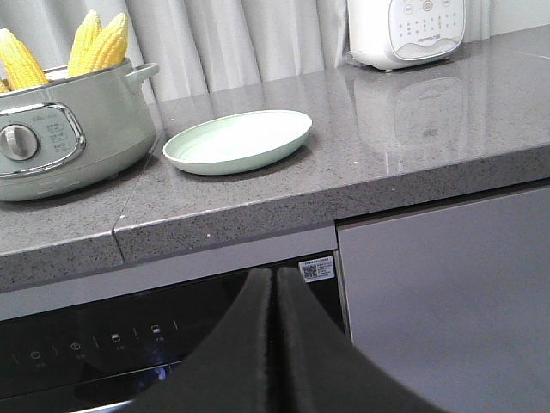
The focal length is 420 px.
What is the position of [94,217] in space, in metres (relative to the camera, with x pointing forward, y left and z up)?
(0.474, 0.199, -0.024)

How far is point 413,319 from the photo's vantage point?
0.543m

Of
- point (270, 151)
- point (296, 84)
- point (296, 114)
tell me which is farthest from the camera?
point (296, 84)

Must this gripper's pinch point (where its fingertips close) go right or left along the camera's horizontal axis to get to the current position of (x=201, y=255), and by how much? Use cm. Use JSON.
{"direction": "left", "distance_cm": 8.1}

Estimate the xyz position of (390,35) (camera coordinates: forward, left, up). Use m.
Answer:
(0.805, -0.218, 0.299)

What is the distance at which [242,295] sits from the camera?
0.324ft

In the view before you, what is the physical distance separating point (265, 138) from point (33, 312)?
13.85 inches

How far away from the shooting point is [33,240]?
0.450 meters

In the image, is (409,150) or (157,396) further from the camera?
(409,150)

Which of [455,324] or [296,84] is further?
[296,84]

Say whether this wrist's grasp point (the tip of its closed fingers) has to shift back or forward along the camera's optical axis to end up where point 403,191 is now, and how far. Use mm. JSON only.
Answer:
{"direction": "forward", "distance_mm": 331}

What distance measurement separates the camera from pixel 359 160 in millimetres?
490

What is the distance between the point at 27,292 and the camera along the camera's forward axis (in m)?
0.457

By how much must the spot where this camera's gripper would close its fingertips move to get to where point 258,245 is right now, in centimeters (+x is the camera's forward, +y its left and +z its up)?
(35.5, 1.8, -2.6)

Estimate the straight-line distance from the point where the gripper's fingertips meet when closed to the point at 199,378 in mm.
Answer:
55

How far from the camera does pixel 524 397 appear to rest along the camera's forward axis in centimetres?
62.9

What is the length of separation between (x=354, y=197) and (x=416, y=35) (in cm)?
50.4

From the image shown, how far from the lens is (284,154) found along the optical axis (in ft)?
1.663

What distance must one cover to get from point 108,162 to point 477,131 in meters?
0.447

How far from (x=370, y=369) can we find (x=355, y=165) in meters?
0.420

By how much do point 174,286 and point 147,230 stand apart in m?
0.085

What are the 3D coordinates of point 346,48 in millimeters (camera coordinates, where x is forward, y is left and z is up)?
(1009, -170, 345)

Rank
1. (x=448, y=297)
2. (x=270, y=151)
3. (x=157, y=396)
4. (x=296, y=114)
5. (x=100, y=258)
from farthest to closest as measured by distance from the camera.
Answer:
(x=296, y=114) > (x=448, y=297) > (x=270, y=151) > (x=100, y=258) > (x=157, y=396)

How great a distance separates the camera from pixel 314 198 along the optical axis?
444 millimetres

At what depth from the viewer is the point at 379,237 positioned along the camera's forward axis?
48.6cm

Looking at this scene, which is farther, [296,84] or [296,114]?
[296,84]

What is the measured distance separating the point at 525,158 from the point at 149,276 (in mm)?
422
